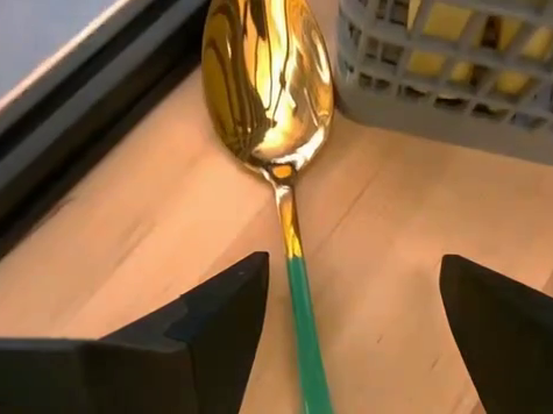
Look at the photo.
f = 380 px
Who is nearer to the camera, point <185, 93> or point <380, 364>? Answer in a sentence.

Of point <185, 93> and point <380, 364>, nearest the camera position is point <380, 364>.

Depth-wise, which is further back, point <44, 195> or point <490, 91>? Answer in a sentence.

Out of point <44, 195> and point <490, 91>, the one further from the camera is point <44, 195>.

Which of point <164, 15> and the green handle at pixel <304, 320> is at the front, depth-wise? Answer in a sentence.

Between the green handle at pixel <304, 320> and point <164, 15>, the nearer to the camera turns out to be the green handle at pixel <304, 320>.

